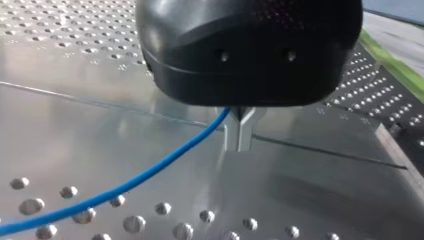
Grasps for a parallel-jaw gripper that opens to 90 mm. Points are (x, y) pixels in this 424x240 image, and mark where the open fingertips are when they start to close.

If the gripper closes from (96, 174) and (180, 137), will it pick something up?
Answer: No

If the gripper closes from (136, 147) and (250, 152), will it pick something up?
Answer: Yes

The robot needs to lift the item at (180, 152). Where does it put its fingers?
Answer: [[133, 167], [239, 134]]

